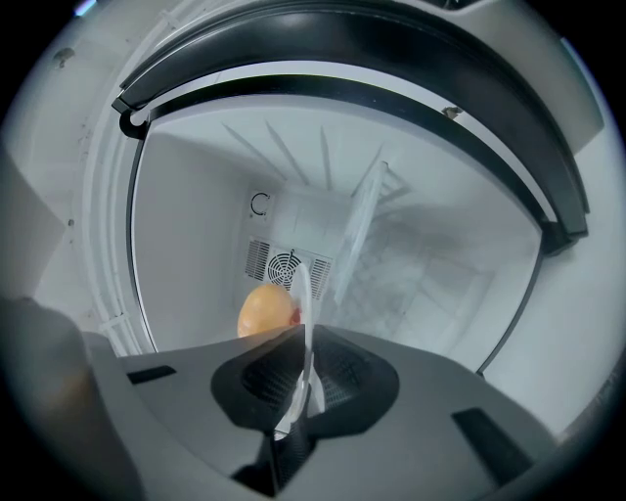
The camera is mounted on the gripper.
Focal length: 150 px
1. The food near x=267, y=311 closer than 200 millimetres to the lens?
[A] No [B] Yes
[B] Yes
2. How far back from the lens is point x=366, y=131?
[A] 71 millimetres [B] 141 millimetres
[A] 71 millimetres
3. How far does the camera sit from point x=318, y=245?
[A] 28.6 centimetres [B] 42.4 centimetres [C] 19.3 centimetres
[A] 28.6 centimetres
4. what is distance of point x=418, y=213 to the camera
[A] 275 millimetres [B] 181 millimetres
[B] 181 millimetres
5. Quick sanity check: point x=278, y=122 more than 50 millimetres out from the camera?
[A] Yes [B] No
[A] Yes
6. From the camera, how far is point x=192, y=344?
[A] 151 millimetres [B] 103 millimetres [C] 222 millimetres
[C] 222 millimetres
